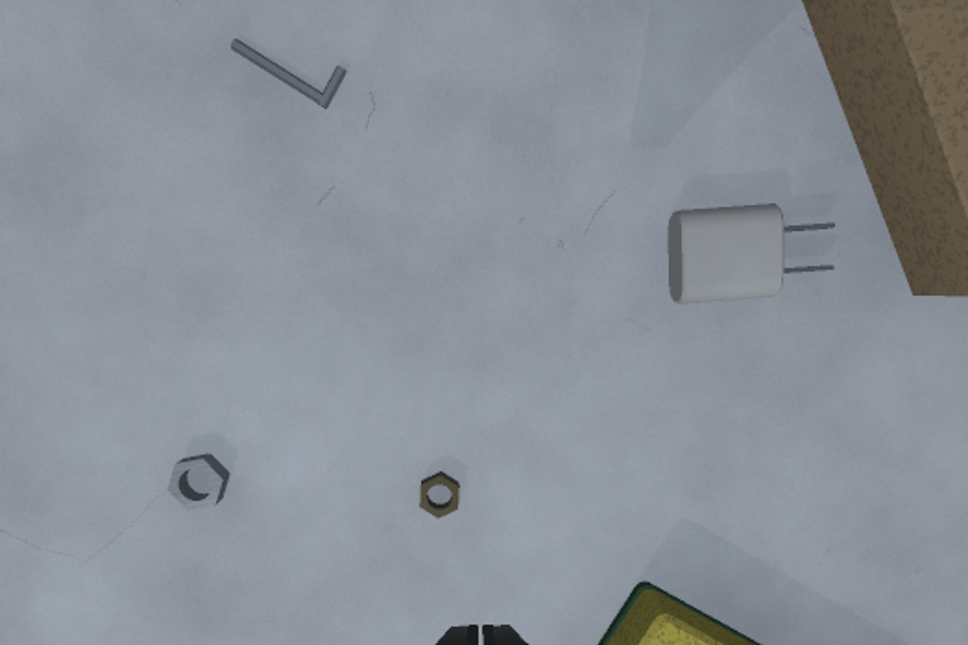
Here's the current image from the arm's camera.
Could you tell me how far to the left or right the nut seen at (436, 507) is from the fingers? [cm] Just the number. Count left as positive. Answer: 1.4
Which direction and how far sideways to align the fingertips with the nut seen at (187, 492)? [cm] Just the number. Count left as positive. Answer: 9.6
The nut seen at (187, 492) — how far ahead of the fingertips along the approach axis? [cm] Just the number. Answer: 11.5
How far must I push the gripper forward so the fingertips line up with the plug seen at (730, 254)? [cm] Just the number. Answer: 10.4
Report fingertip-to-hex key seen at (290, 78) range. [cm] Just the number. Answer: 18.0
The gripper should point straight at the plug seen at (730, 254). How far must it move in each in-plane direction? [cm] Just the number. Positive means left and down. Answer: -7.6, -7.7
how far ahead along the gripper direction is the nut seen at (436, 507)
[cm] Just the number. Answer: 11.8
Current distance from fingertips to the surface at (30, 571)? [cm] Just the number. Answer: 19.6
